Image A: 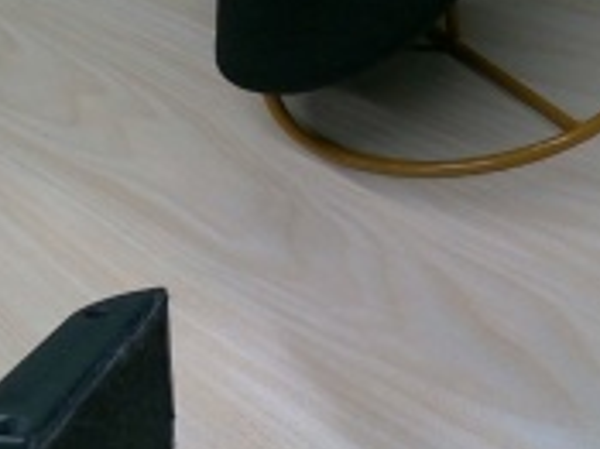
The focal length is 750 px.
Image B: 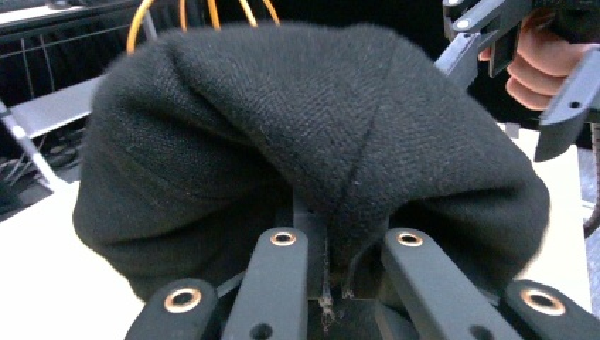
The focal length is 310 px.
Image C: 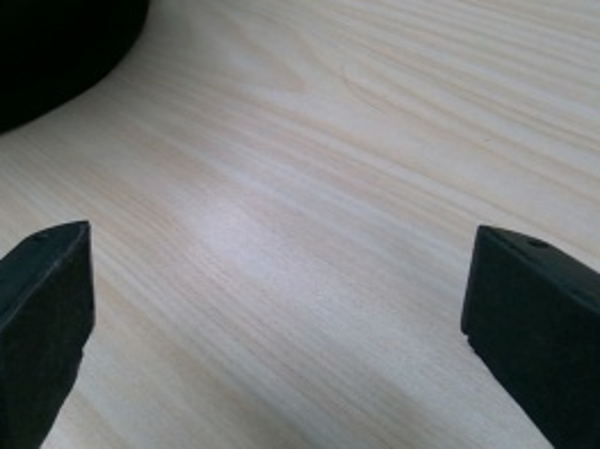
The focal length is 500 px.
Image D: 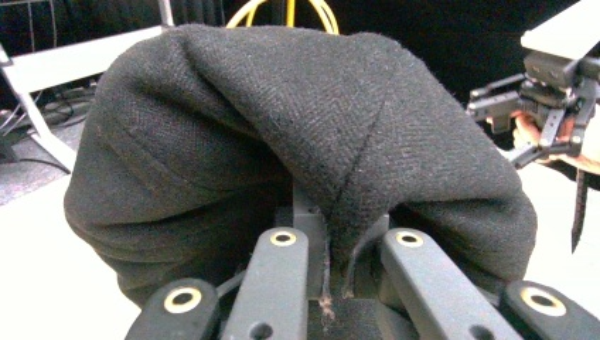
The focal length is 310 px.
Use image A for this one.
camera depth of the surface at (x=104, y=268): 26.0 centimetres
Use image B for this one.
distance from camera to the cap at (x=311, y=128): 7.3 centimetres
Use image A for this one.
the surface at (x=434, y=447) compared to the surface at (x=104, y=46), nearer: the surface at (x=434, y=447)
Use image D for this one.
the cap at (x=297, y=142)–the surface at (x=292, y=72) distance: 1.9 centimetres
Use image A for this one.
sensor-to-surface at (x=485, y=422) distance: 18.6 centimetres
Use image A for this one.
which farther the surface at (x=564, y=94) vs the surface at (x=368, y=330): the surface at (x=564, y=94)
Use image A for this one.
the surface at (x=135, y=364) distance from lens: 8.2 centimetres
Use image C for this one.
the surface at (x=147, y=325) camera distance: 14.2 centimetres
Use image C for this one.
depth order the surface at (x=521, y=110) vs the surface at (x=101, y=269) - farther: the surface at (x=521, y=110)
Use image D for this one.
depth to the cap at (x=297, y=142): 7.1 centimetres
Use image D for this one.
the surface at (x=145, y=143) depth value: 8.0 centimetres
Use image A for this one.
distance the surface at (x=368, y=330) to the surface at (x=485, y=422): 4.5 centimetres
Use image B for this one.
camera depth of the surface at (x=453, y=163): 7.5 centimetres
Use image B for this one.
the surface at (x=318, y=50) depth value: 8.3 centimetres
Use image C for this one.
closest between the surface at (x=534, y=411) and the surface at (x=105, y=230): the surface at (x=534, y=411)
